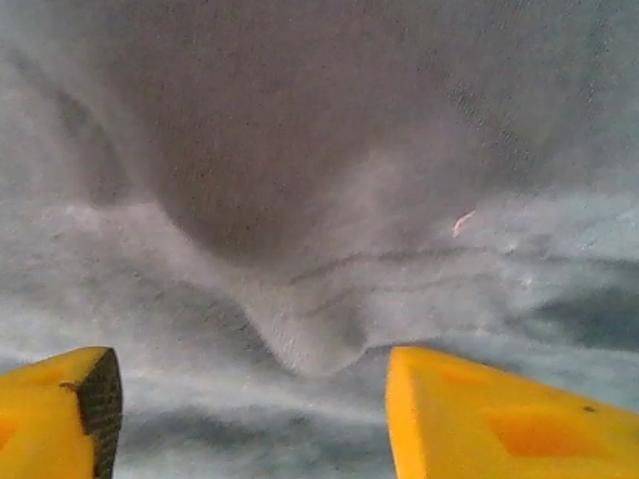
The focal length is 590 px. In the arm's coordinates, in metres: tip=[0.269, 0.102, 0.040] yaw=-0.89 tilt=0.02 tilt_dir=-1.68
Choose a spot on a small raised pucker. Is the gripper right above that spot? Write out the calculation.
Small raised pucker: at (302, 342)
Spot straight below the gripper: (249, 257)
Error right in the picture ≈ 0.013 m
Error up in the picture ≈ -0.024 m
Picture right, in the arm's axes = (cos(yaw), sin(yaw)) = (cos(-0.89), sin(-0.89)) = (0.629, -0.777)
Picture up, in the arm's axes = (-sin(yaw), cos(yaw)) = (0.777, 0.629)
Move = error right * picture right + error up * picture up = 0.013 * (0.629, -0.777) + (-0.024) * (0.777, 0.629) = (-0.010, -0.025) m
New position = tip + move = (0.269, 0.102) + (-0.010, -0.025) = (0.259, 0.077) m
Length of the move = sqrt((-0.010)^2 + (-0.025)^2) = 0.027 m
Lined up (within 0.02 m)? 0.027 >= 0.02, so no
